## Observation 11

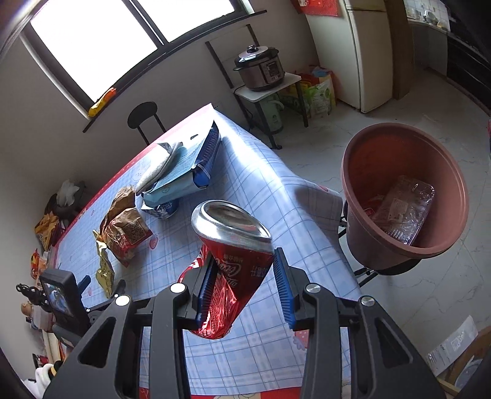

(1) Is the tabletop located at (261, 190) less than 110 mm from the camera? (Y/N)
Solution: N
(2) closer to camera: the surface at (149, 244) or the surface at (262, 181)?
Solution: The surface at (262, 181)
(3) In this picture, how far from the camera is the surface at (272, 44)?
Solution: 1072 mm
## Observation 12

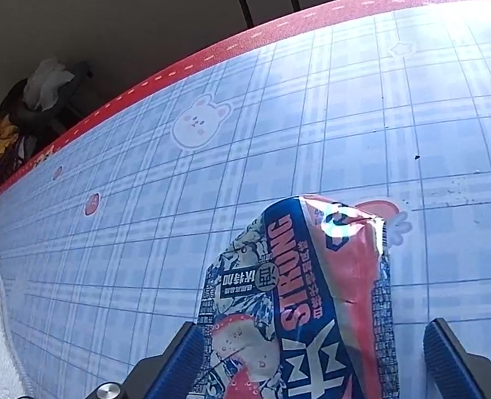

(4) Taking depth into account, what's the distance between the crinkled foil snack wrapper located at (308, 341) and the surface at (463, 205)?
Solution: 88 mm
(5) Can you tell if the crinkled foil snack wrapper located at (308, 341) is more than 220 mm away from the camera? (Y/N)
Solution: N
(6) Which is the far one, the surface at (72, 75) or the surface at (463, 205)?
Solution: The surface at (72, 75)
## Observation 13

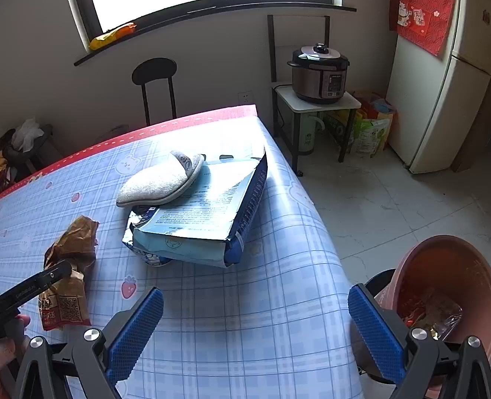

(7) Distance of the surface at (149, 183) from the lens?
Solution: 287 mm
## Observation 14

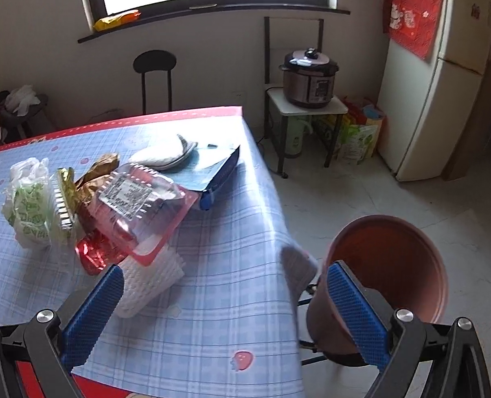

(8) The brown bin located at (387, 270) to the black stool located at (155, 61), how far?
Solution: 1265 mm
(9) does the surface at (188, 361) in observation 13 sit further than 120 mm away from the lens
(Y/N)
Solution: Y
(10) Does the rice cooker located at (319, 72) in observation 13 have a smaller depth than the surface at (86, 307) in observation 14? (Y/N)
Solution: N
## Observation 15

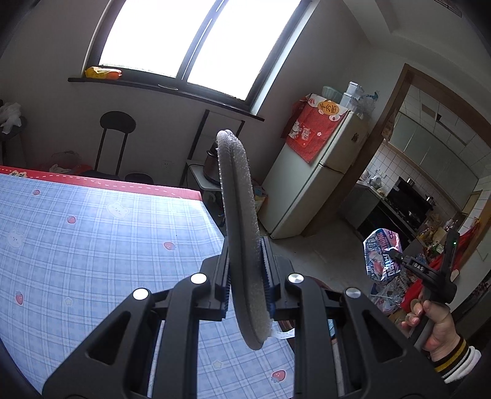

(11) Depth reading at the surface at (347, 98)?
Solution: 1216 mm
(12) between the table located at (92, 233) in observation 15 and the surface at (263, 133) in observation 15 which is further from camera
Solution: The surface at (263, 133) in observation 15
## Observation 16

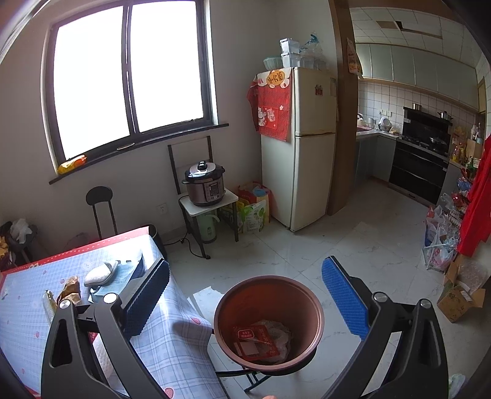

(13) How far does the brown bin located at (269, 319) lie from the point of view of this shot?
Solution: 531 mm
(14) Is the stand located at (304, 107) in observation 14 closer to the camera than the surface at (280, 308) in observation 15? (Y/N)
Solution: N
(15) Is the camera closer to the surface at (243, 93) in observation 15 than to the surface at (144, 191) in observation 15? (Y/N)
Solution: N
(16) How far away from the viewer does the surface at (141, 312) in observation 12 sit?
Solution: 198 mm
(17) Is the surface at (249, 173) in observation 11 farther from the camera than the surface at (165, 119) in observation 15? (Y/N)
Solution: N
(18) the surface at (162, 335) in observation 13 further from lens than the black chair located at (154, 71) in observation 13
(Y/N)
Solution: N
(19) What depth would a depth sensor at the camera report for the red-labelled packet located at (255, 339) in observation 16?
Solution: 456 mm
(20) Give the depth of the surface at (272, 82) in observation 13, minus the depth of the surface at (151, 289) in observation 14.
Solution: 964 mm
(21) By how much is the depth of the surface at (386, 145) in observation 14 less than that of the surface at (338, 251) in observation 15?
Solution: 700 mm
